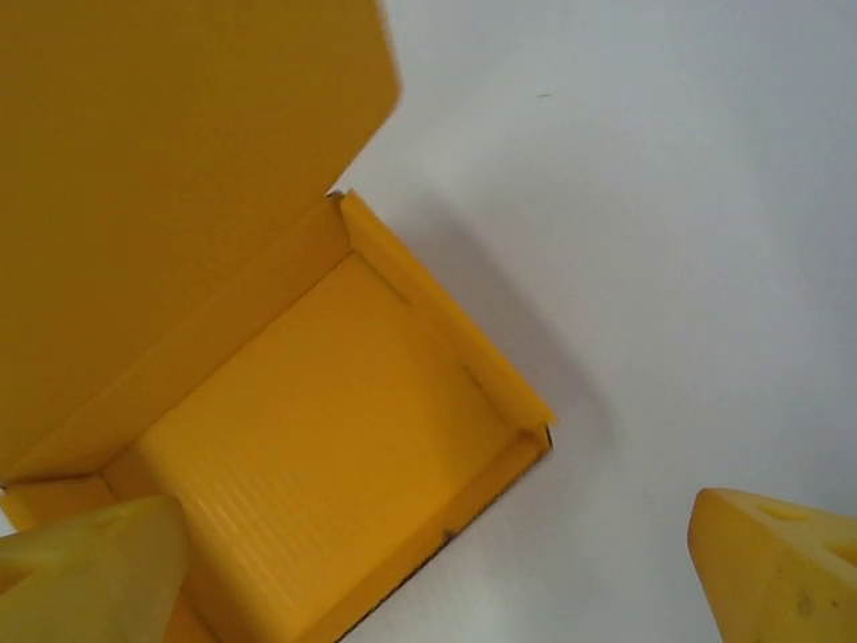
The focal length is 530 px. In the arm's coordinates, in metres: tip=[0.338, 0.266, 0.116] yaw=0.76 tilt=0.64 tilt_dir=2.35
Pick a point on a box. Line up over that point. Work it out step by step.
Box: pixel (224, 340)
Where the gripper would land: (440, 468)
Error right in the image ≈ -0.077 m
Error up in the image ≈ 0.045 m
Image right, in the arm's axes = (cos(yaw), sin(yaw)) = (cos(0.76), sin(0.76)) = (0.725, 0.689)
Image up, in the arm's axes = (-sin(yaw), cos(yaw)) = (-0.689, 0.725)
Move = error right · image right + error up · image up = -0.077 · (0.725, 0.689) + 0.045 · (-0.689, 0.725) = (-0.087, -0.020) m
Goal = tip + move = (0.338, 0.266) + (-0.087, -0.020) = (0.251, 0.246) m
Distance to move = √((-0.087)² + (-0.020)²) = 0.089 m
Lined up before moving (within 0.02 m)? 0.089 ≥ 0.02, so no
